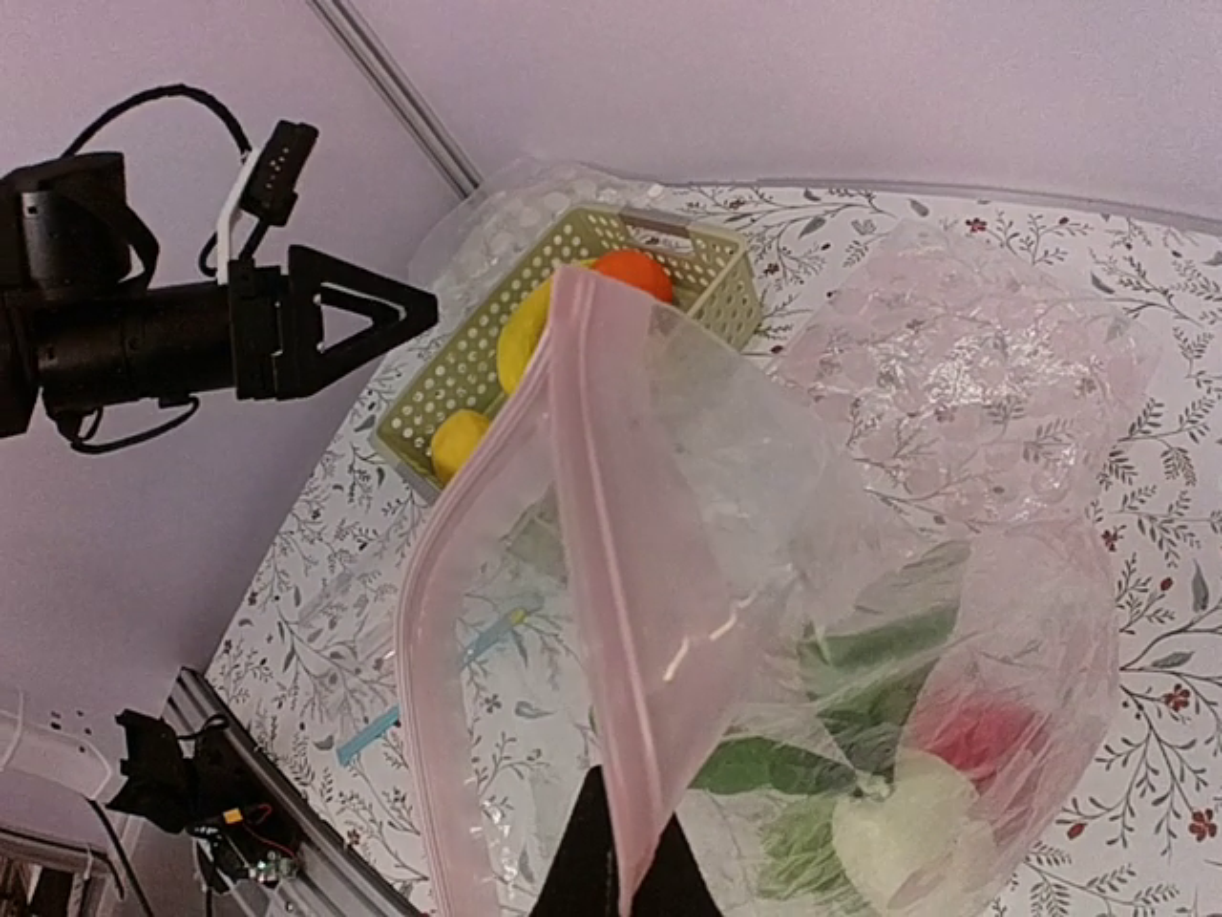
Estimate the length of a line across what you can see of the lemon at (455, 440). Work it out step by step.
Physical span ~ 5.6 cm
Edge pixels: (434, 466), (478, 413)
Span in the image = sqrt((478 - 434)**2 + (466 - 413)**2) = 69 px
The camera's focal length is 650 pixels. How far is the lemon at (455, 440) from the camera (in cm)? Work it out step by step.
Distance from the camera = focal length * physical span / span in the image = 650 * 5.6 / 69 = 52.8 cm
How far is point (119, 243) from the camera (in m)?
0.221
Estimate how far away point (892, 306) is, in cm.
46.6
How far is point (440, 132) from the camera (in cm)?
76.8
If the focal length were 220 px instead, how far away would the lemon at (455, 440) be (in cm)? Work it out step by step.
Distance from the camera = focal length * physical span / span in the image = 220 * 5.6 / 69 = 17.9 cm
